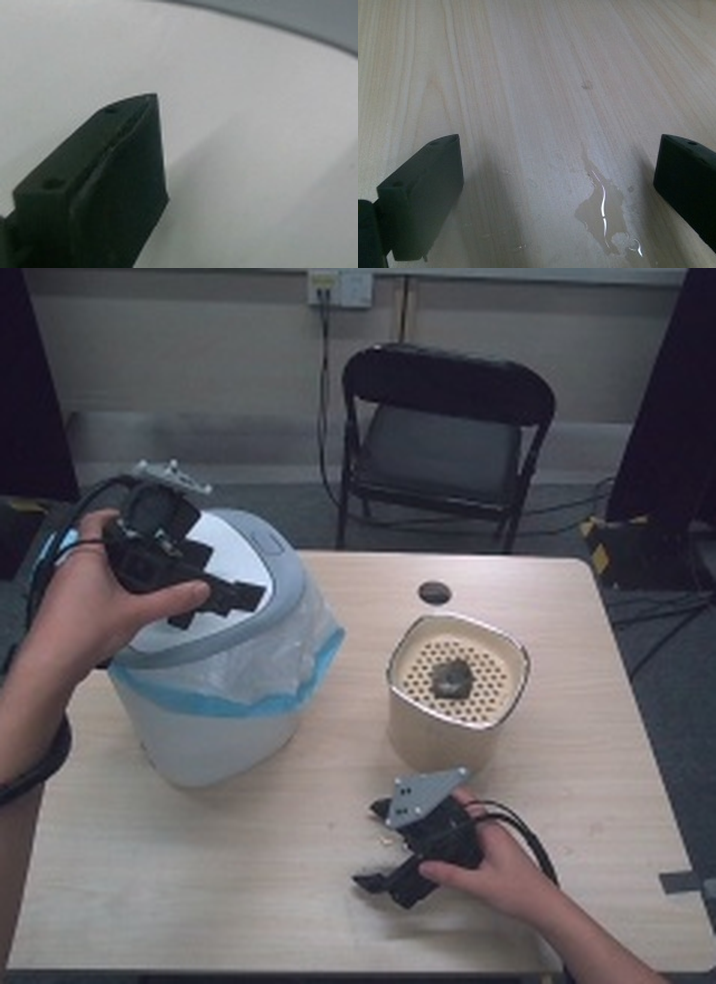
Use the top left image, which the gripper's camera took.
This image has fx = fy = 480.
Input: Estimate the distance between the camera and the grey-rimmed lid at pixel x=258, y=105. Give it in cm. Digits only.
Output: 13.0
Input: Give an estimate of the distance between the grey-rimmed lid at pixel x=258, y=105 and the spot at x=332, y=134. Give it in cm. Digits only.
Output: 2.2
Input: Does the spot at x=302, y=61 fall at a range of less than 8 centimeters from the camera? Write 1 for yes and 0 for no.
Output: 0
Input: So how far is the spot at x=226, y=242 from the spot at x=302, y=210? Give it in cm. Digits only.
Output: 2.1
